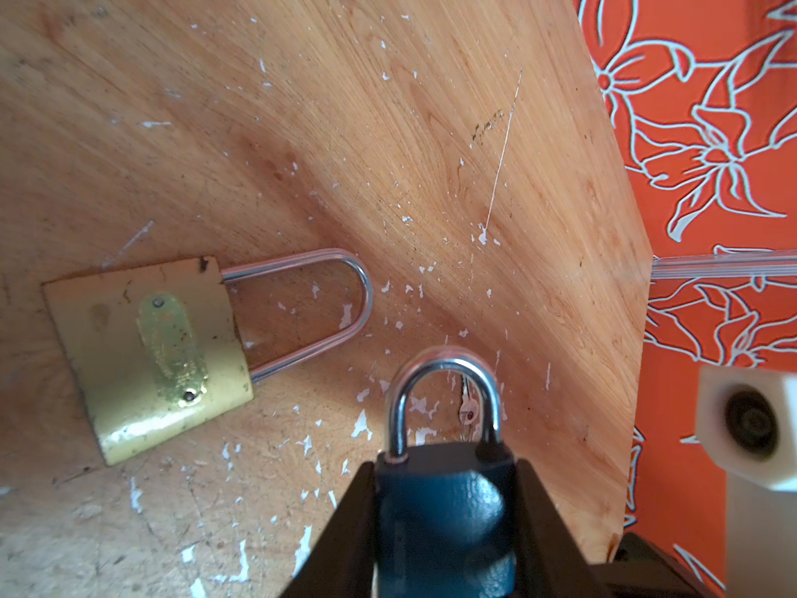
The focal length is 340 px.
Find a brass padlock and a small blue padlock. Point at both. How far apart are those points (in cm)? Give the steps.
Brass padlock: pixel (143, 322), depth ≈ 11.0 cm
Small blue padlock: pixel (445, 487), depth ≈ 8.1 cm
Gap across the image ≈ 10.5 cm
Depth gap = 11.0 - 8.1 = 2.9 cm
Distance = √(gap across the image² + depth gap²) = √(10.5² + 2.9²) = 10.9 cm
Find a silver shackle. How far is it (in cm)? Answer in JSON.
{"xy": [439, 358], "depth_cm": 8.6}
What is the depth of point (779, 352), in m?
0.610
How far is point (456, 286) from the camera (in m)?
0.252
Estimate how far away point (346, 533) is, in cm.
6.7
